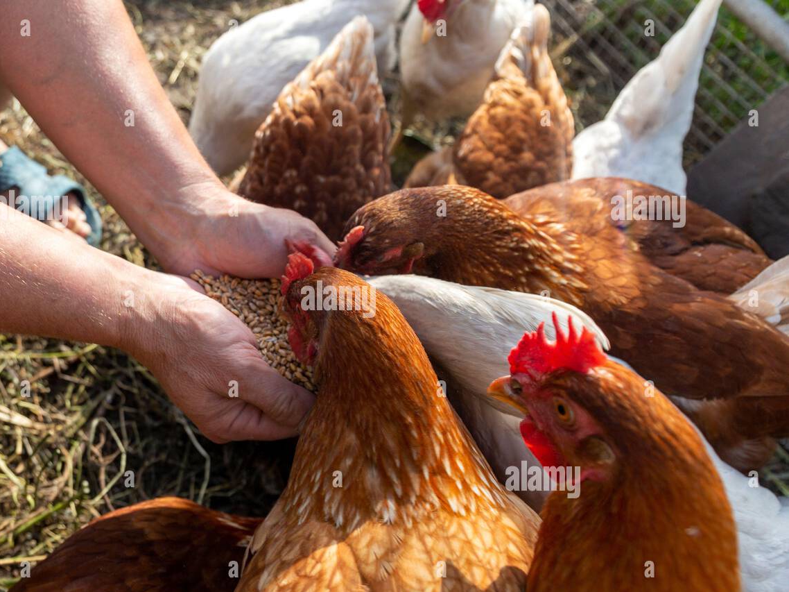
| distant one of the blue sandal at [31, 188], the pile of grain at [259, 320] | The blue sandal. |
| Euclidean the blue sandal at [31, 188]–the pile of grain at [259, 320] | 15 inches. |
